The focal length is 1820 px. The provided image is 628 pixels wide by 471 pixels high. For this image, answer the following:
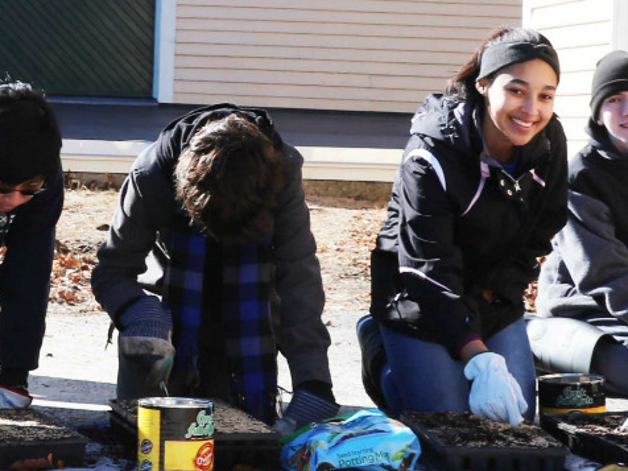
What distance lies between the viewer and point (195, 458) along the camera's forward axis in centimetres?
416

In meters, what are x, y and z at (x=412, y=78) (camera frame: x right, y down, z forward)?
(0.76, -1.26, 14.82)

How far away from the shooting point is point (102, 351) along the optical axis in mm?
6383

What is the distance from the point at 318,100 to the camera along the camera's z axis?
14672 millimetres

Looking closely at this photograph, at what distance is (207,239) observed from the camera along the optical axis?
483cm

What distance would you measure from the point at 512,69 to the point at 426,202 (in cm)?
42

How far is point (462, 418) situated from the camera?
465 centimetres

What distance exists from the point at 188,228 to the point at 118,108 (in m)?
9.12

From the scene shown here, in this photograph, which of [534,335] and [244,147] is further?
[534,335]

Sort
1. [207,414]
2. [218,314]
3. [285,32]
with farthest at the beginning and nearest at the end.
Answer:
[285,32], [218,314], [207,414]

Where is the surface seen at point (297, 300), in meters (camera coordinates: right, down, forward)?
(-0.05, 0.17, 4.78)

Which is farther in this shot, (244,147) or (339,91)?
(339,91)

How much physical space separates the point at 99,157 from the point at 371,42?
454cm

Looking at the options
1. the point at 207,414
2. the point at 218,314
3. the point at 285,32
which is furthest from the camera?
the point at 285,32

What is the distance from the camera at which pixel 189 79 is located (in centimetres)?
1434

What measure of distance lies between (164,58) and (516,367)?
374 inches

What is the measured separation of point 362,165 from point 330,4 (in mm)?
3776

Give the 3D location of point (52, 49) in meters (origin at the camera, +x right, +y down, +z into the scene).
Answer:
(-2.03, -1.45, 14.05)

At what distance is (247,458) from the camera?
431 cm

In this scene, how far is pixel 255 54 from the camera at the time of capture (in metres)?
14.5

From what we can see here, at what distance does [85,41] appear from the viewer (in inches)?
557

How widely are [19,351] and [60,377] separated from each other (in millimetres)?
1060

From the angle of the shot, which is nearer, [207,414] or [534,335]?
[207,414]
